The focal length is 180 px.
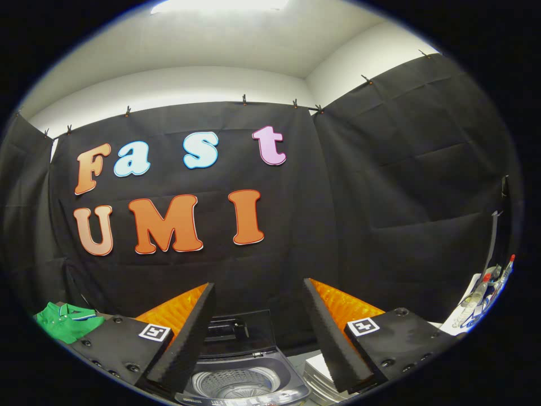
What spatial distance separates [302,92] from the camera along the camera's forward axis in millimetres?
1615

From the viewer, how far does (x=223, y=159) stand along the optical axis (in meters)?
0.984

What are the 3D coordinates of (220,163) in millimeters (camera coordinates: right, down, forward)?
(-272, -255, 975)

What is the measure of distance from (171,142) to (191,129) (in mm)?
156

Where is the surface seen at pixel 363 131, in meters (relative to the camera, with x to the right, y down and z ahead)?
(0.555, -0.486, 0.913)

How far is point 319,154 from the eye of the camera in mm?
1159

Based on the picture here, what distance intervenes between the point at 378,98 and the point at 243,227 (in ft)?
3.865

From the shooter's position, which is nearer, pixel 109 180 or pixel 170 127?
pixel 109 180

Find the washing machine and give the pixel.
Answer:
(241,378)

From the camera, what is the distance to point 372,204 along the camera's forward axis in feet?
2.950

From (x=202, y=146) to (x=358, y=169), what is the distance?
90.9cm

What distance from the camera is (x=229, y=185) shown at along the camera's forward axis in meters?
0.959

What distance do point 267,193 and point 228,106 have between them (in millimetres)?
744

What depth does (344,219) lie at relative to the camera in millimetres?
1043

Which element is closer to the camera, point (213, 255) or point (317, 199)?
point (213, 255)

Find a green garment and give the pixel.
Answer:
(67, 322)

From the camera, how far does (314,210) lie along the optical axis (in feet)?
3.506

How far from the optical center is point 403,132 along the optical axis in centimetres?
70.5
